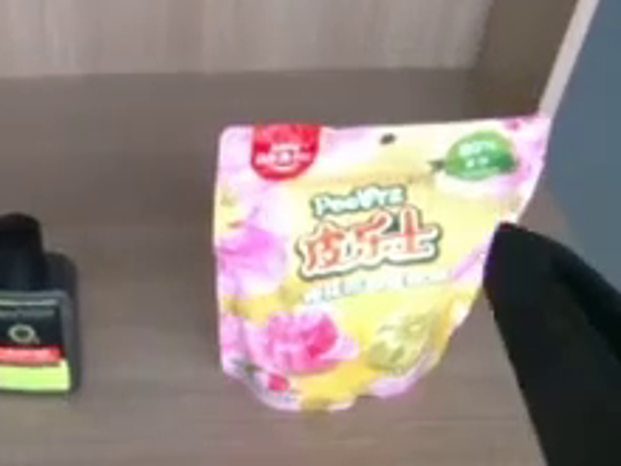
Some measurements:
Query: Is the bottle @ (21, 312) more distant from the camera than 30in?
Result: nope
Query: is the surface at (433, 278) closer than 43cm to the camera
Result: nope
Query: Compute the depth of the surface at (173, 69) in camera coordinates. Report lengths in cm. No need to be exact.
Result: 86cm
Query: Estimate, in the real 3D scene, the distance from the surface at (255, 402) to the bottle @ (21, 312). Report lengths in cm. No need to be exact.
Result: 17cm
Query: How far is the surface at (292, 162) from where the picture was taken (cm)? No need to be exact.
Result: 49cm
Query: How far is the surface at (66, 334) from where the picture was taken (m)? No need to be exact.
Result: 0.54m
